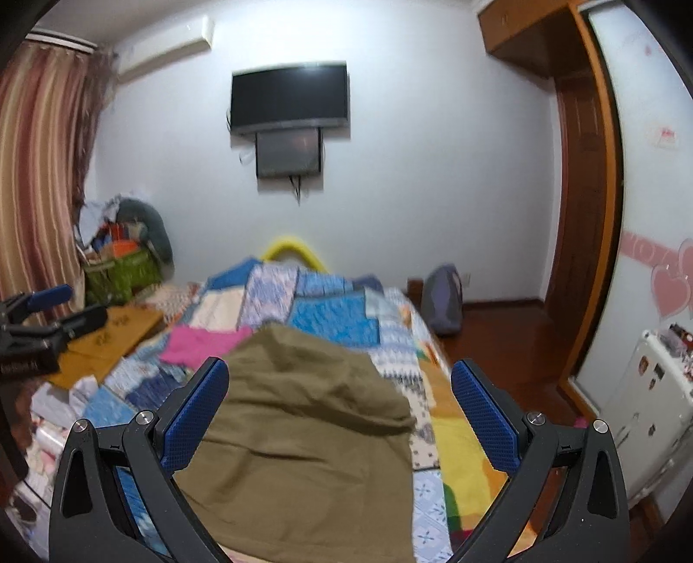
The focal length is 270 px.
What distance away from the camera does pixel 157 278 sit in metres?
1.626

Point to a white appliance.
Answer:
(646,415)

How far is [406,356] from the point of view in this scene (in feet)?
1.812

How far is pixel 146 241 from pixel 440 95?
218.7cm

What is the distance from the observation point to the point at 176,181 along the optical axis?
1.480 metres

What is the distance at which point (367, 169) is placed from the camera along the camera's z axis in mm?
1521

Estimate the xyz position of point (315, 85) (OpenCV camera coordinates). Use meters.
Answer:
(-0.139, -1.202, 1.262)

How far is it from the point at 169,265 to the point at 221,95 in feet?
4.109

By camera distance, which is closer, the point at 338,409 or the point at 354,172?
the point at 338,409

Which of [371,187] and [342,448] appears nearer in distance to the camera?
[342,448]

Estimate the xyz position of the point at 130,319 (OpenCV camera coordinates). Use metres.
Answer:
(-0.797, 0.123, 0.794)

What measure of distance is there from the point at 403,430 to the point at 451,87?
192.7cm

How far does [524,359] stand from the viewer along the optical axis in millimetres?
1304

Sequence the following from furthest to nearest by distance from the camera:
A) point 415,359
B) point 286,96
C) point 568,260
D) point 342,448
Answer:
point 568,260 → point 286,96 → point 415,359 → point 342,448

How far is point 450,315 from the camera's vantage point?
5.016 feet

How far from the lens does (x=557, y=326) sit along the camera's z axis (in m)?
1.605

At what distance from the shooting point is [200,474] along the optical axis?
224 millimetres

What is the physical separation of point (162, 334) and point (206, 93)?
158.7 centimetres
